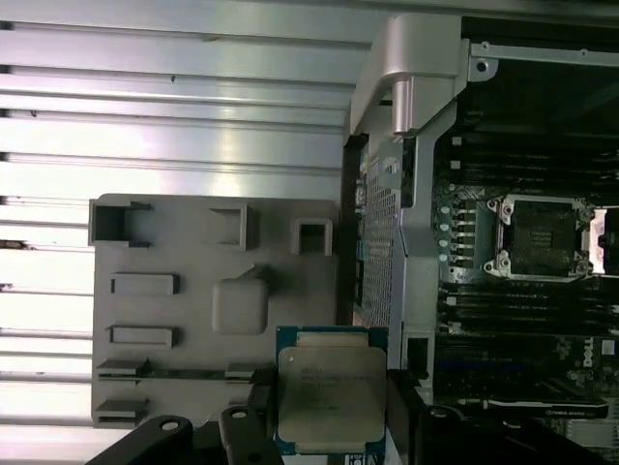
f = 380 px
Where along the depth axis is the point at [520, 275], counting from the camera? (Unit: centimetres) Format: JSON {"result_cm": 34.1}
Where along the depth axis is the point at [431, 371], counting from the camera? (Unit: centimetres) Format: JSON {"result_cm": 18.5}
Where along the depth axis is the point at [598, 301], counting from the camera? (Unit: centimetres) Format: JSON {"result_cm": 34.0}
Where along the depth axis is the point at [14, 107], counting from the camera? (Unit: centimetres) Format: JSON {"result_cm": 34.3}
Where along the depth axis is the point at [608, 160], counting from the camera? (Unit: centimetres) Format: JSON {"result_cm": 33.6}
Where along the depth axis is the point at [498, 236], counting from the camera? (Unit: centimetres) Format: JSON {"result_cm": 33.8}
